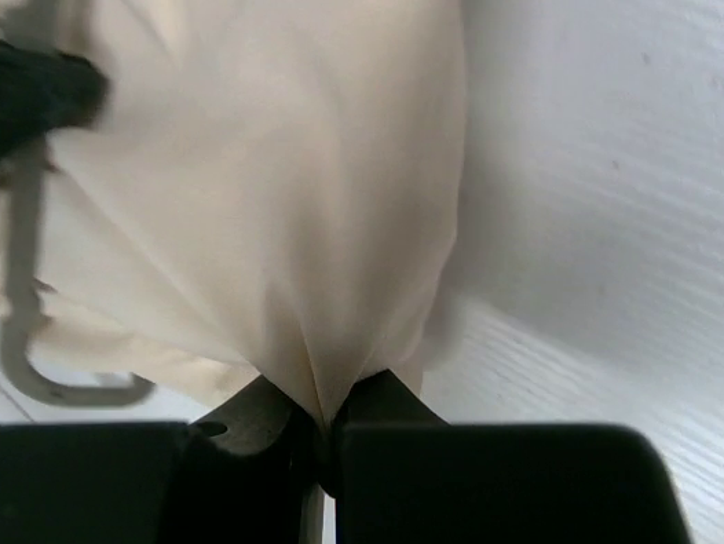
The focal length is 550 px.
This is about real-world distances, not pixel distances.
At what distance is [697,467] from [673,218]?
0.075 metres

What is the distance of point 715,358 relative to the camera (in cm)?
15.3

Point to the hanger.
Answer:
(30, 210)

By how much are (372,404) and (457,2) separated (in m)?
0.127

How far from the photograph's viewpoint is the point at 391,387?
92 millimetres

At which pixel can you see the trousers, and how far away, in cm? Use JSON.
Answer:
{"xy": [286, 168], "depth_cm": 17.7}

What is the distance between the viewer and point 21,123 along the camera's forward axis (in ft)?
0.656

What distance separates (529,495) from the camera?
0.103 feet

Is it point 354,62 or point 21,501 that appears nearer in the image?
point 21,501

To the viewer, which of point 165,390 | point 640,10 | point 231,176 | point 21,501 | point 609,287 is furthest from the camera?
point 165,390

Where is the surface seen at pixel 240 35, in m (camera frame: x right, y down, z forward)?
(-0.041, -0.081, 0.181)

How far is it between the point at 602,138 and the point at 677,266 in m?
0.042

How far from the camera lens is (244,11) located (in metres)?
0.179

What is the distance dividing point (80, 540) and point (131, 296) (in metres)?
0.205

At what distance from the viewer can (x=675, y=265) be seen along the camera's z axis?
6.02 inches

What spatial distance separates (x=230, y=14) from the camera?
182 mm

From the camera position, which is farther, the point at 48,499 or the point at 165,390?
the point at 165,390

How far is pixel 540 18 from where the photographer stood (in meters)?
0.155

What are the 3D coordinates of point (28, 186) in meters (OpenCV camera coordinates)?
(-0.144, -0.037, 0.230)
